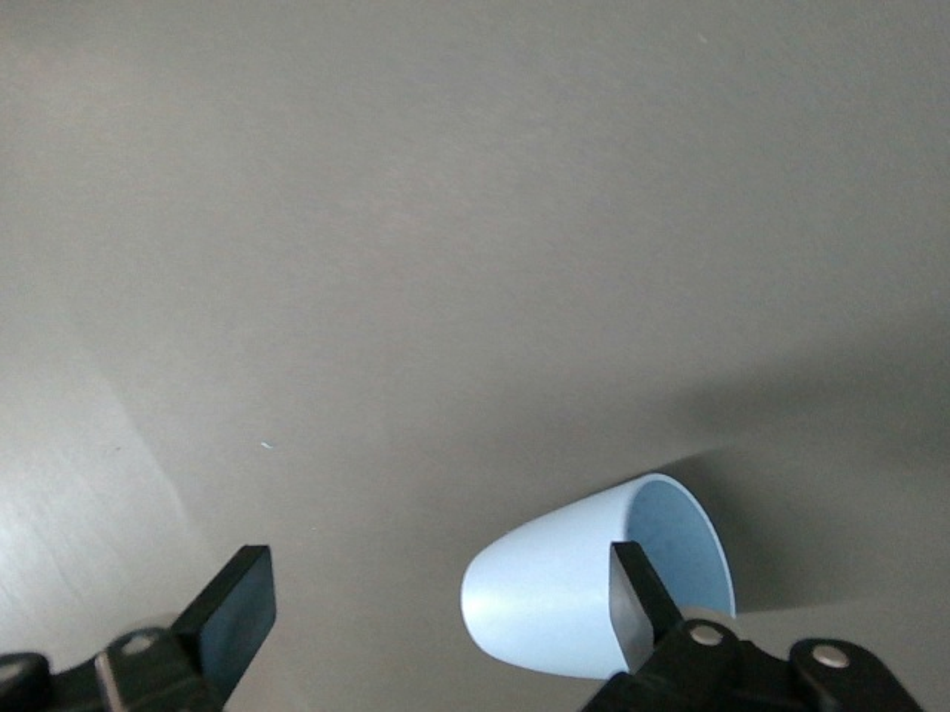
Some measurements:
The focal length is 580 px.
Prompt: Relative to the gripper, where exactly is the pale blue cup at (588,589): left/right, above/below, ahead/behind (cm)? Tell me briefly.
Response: The move is 5.0 centimetres right, 2.5 centimetres down and 4.4 centimetres forward.

